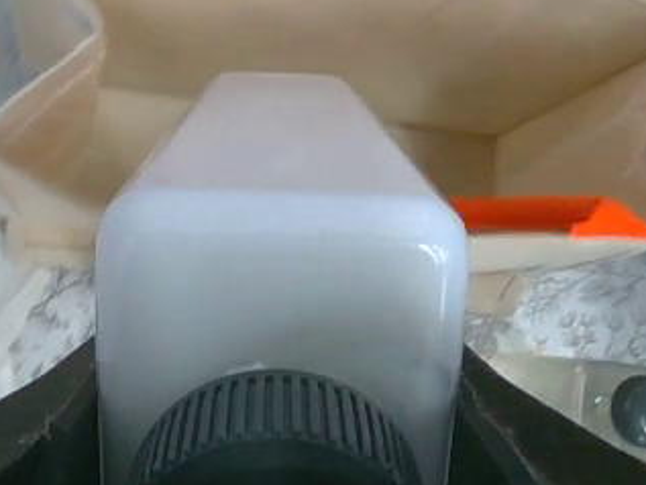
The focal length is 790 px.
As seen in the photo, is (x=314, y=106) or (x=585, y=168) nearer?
(x=314, y=106)

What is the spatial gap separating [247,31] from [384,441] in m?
0.363

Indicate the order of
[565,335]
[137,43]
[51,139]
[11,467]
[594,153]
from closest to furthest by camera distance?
[11,467], [51,139], [594,153], [137,43], [565,335]

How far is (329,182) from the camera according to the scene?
0.100 meters

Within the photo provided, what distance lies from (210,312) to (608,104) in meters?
0.346

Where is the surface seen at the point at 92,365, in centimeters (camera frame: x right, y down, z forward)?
(-3.2, 1.7, 11.0)

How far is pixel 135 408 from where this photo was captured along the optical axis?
96mm

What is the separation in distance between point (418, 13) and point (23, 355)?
0.310m

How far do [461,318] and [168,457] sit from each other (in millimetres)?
39

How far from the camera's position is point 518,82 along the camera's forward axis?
1.532 ft

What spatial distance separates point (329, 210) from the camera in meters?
0.093

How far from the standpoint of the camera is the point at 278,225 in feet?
0.300

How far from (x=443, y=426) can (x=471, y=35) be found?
1.190 ft

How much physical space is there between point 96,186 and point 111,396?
0.425m

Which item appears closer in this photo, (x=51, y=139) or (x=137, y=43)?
(x=51, y=139)

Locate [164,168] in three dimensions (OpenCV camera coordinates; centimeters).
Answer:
(-2.1, -1.0, 10.2)

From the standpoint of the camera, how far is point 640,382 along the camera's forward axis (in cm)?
38.8

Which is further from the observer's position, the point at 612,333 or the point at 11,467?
the point at 612,333

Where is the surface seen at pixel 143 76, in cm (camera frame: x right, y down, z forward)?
(-11.1, -10.2, 48.1)

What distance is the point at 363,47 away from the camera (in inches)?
17.85

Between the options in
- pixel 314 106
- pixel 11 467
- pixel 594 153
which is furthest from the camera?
pixel 594 153

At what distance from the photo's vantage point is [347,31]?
432mm

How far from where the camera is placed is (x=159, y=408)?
0.314ft
